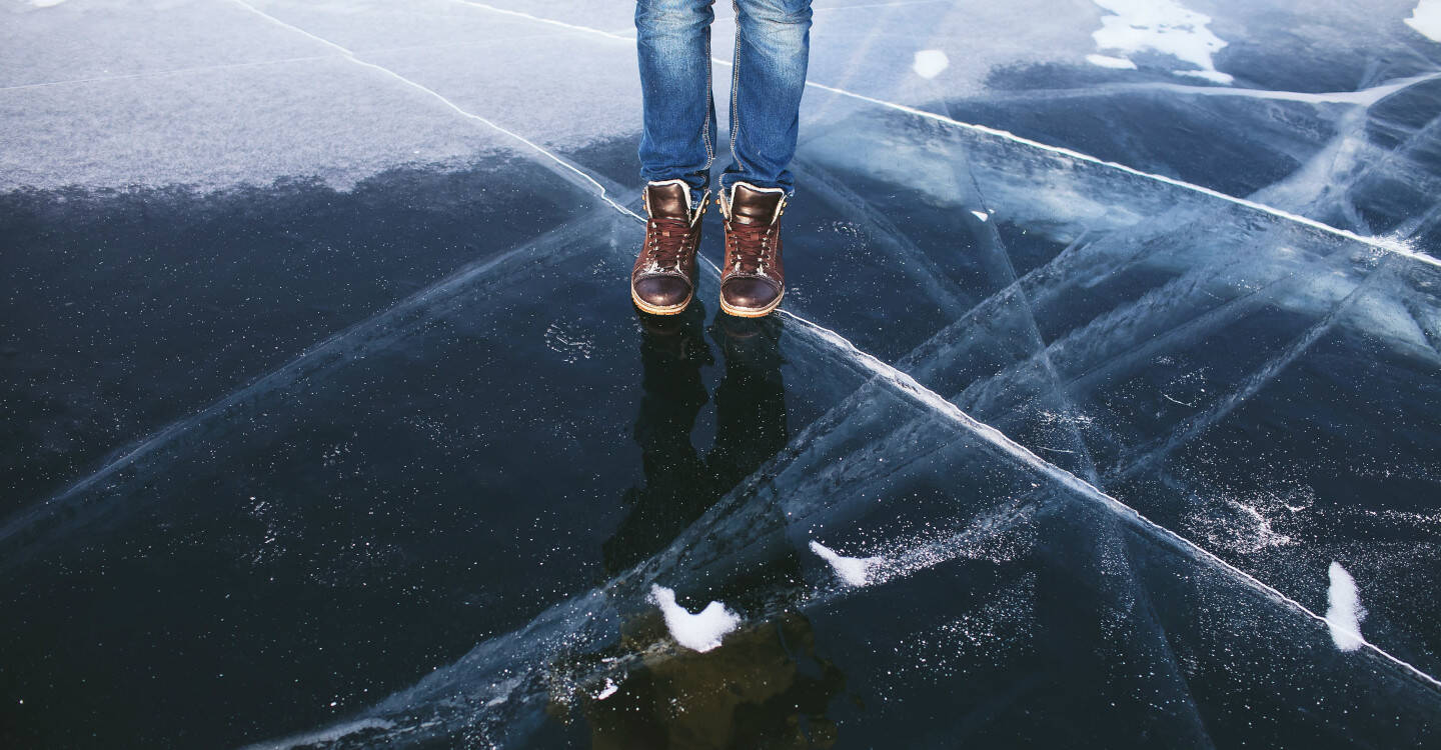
Which one's further back, the spot at x=429, y=285 or the spot at x=1390, y=559? Use a full sentence. Out of the spot at x=429, y=285 and the spot at x=1390, y=559, the one further from the camera is the spot at x=429, y=285.
How big is the depth gap between the spot at x=196, y=325 and the spot at x=1296, y=641? Use a full sentence. Compared with the spot at x=1296, y=641, the spot at x=196, y=325 is farther from the lens by 1.2 ft.
What's the depth of the brown leather boot @ x=667, y=249 in this frame? Use a full sentence. From where the picture was taken, the brown leather boot @ x=667, y=249 is about 5.4 ft away.
what is distance between the brown leather boot @ x=667, y=249 and the spot at x=429, y=285
Use a full sentence. The 3D distance between the brown leather boot @ x=667, y=249 and the spot at x=429, y=285 comes to 1.4 ft.
